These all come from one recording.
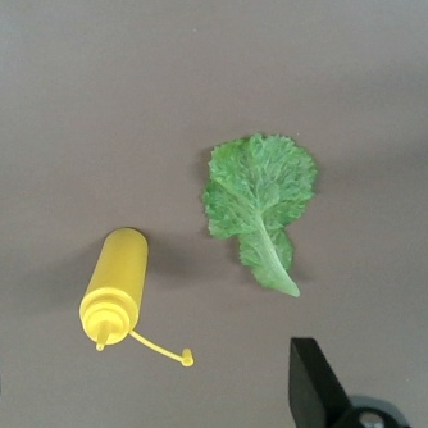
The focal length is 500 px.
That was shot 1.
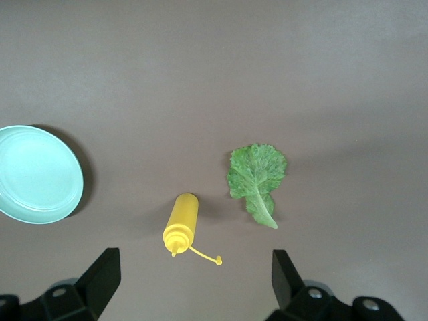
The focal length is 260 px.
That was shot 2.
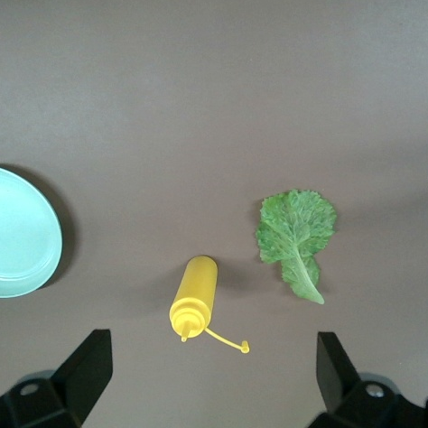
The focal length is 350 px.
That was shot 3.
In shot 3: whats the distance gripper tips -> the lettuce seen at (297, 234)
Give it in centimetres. about 34.6 cm
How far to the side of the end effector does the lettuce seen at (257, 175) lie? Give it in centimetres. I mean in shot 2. 9.5 cm to the right
